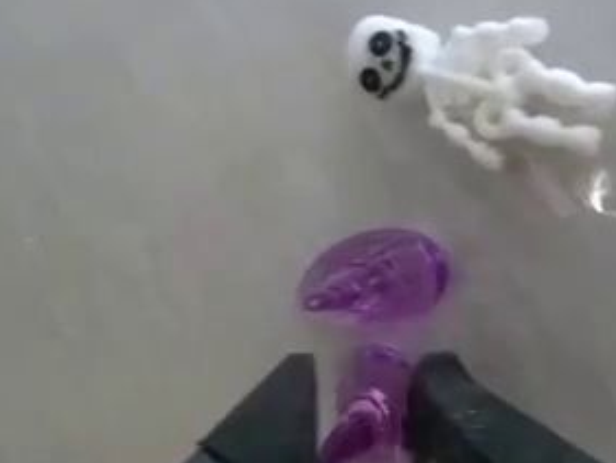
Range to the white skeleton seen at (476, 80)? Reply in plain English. By my estimate, the white skeleton seen at (476, 80) is 8.9 cm from the camera.
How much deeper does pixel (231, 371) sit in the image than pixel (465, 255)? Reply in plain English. The additional distance from the camera to pixel (231, 371), beyond pixel (465, 255), is 2.1 cm.
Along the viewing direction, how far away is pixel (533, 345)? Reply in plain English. Relative to the camera, pixel (533, 345) sits at a depth of 9.6 cm.
